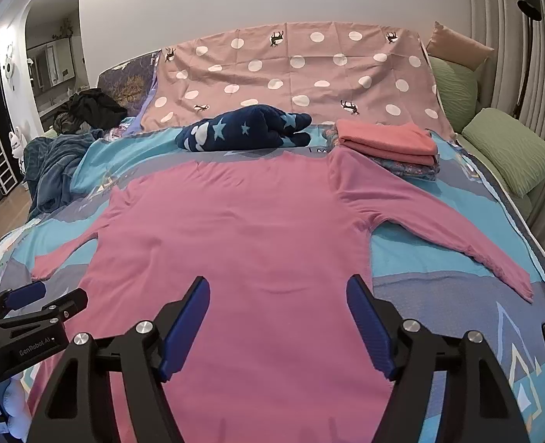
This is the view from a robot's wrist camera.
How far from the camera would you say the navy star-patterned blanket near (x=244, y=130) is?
18.9 inches.
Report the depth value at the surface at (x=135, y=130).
35.9 inches.
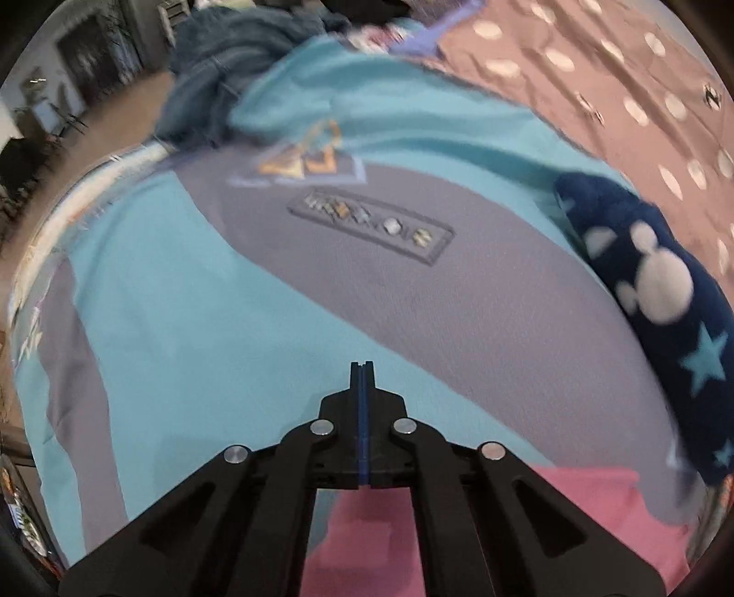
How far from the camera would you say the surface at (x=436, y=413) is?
5.2 inches.
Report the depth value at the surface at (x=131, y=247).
11.6 inches.
